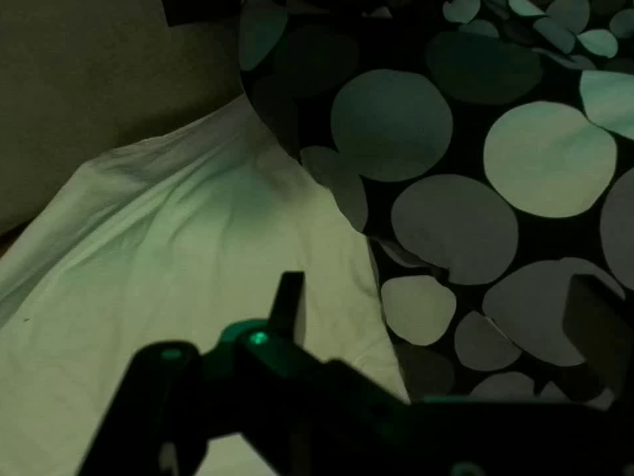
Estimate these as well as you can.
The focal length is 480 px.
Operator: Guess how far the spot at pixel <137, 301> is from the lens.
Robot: 0.579 metres.
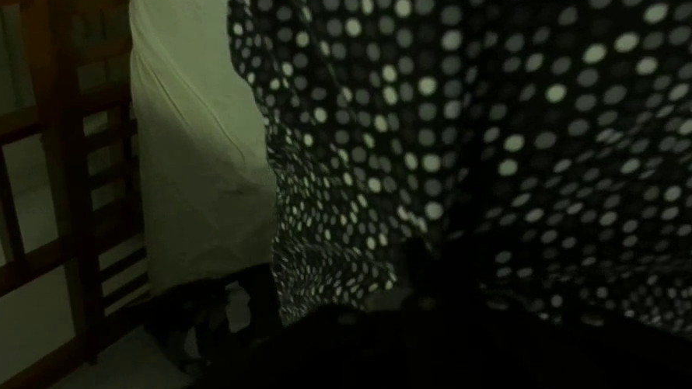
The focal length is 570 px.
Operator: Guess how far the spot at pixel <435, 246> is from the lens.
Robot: 0.141 metres.
